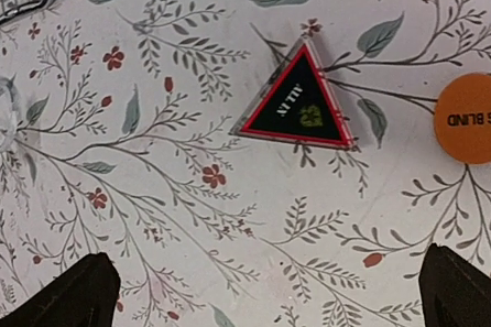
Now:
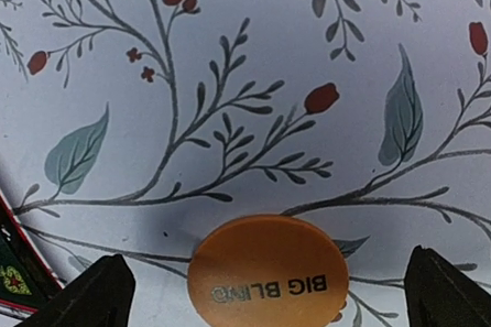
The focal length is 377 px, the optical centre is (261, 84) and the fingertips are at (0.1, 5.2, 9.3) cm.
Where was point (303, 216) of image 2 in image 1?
out of view
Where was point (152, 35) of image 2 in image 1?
out of view
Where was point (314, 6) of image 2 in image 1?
out of view
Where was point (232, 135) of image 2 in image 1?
[464, 32]
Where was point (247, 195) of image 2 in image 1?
[469, 63]
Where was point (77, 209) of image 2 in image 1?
[374, 67]
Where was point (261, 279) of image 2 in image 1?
[474, 111]
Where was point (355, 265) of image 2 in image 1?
out of view
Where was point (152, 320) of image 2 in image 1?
[403, 147]
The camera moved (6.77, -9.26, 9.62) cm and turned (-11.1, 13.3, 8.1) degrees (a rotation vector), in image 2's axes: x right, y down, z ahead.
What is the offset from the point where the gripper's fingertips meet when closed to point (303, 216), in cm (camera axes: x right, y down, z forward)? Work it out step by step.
Same point in image 1: out of view, so can't triangulate
Depth by eye: about 10.2 cm
Right of the camera = (x - centre x) * depth / focal length = (303 - 261) * 10.2 / 377 = 1.1 cm
Down from the camera = (y - centre y) * depth / focal length = (216 - 84) * 10.2 / 377 = 3.6 cm
From the fingertips = (right, down, depth) - fingertips = (1.1, 3.6, 10.2) - (0.1, 5.2, 9.3) = (1.0, -1.6, 0.9) cm
Is that point where the fingertips would close? maybe
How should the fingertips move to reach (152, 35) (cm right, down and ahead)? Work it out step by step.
Same point in image 1: out of view, so can't triangulate
Depth by eye: about 9.9 cm
Right of the camera = (x - centre x) * depth / focal length = (152 - 261) * 9.9 / 377 = -2.9 cm
Down from the camera = (y - centre y) * depth / focal length = (35 - 84) * 9.9 / 377 = -1.3 cm
From the fingertips = (right, down, depth) - fingertips = (-2.9, -1.3, 9.9) - (0.1, 5.2, 9.3) = (-3.0, -6.5, 0.6) cm
Is that point where the fingertips would close? no
